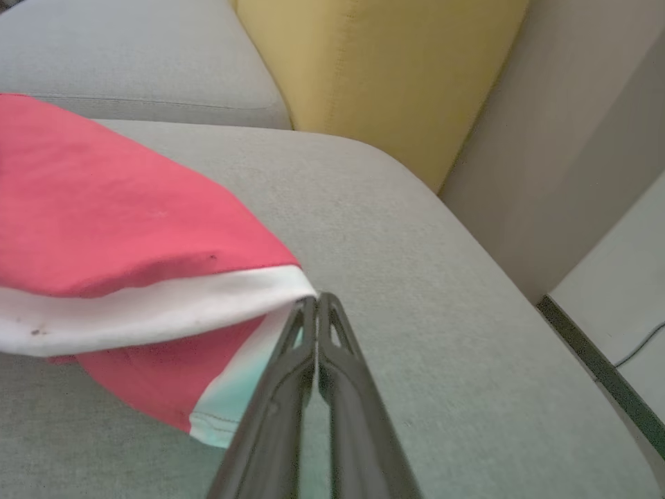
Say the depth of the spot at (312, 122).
60.3 cm
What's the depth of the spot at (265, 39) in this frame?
81.6 cm
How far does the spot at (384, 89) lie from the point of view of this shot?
55.0 cm
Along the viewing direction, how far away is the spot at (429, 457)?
16.8 cm
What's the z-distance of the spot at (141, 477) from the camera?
12.8 cm
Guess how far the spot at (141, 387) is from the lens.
12.7 cm
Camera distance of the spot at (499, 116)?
62.8 cm
